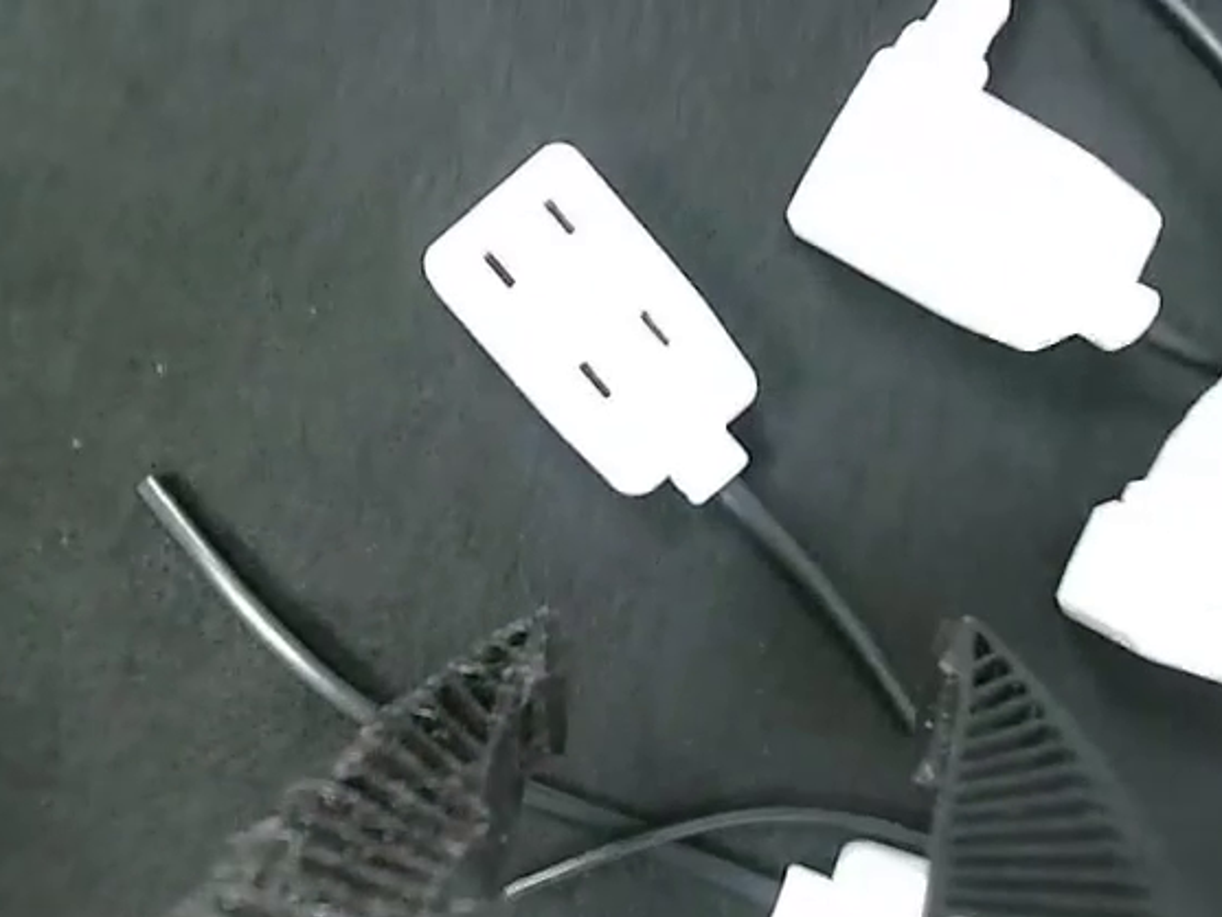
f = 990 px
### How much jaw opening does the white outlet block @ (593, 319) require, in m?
0.031 m

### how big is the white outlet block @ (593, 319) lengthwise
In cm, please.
5.6 cm

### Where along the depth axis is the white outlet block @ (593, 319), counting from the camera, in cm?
14.8 cm

